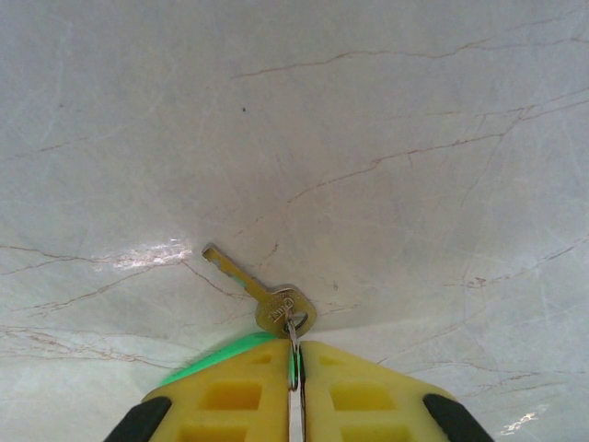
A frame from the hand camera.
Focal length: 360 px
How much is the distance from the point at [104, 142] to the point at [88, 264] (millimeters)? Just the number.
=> 33
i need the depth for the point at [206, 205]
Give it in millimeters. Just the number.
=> 85
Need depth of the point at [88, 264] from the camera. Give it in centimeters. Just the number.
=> 9.1
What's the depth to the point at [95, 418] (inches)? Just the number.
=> 4.5
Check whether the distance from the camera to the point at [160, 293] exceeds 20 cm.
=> No.
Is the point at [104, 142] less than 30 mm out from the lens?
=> No.
